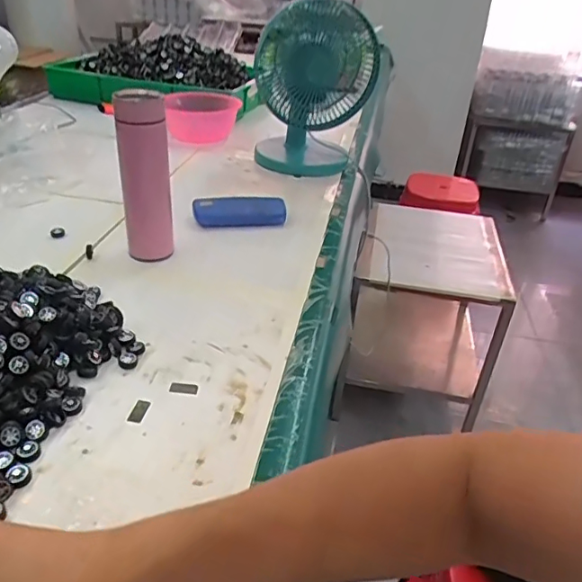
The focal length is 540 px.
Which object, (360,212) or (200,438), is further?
(360,212)

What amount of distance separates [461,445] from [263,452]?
0.217 m

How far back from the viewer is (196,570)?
0.289 m

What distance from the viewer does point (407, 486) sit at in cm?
30.9

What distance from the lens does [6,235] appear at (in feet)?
2.572

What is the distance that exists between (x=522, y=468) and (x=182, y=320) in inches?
16.57

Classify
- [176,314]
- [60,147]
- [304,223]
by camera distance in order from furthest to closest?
[60,147], [304,223], [176,314]

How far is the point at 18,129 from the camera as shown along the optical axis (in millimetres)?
1005

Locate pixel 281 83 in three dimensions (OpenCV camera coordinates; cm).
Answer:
(-1.9, -38.6, 100.4)

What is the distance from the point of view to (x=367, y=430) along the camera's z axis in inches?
63.91

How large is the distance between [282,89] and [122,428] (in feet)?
2.412

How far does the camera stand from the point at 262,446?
0.493 meters

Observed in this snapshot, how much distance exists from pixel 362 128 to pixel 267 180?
17.86 inches

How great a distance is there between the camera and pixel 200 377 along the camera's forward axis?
559 millimetres

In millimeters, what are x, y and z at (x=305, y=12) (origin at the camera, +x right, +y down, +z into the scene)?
(27, -521, 1009)

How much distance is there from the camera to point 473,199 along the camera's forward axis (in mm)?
2090

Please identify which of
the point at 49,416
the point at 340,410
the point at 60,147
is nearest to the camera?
the point at 49,416

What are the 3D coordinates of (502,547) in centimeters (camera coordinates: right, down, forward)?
(11.4, 13.9, 29.4)

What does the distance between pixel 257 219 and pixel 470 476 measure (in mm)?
613

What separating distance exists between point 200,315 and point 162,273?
107 millimetres

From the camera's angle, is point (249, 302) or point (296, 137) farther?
point (296, 137)

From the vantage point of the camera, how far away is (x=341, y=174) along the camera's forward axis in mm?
1078

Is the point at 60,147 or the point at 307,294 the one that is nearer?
the point at 307,294
